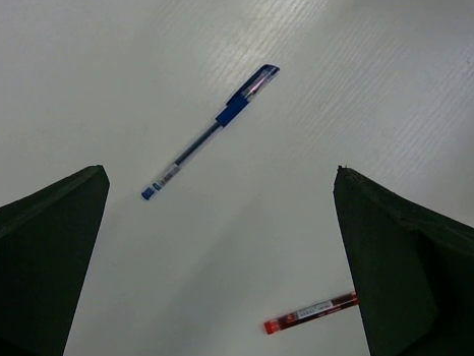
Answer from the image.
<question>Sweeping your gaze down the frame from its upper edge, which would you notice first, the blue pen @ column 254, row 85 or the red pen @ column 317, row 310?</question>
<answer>The blue pen</answer>
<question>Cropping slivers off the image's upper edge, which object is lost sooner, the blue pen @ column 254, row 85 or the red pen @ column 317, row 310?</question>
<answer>The blue pen</answer>
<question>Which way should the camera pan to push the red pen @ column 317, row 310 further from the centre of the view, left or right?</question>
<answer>Left</answer>
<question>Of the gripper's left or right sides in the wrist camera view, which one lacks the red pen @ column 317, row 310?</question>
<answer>Left</answer>
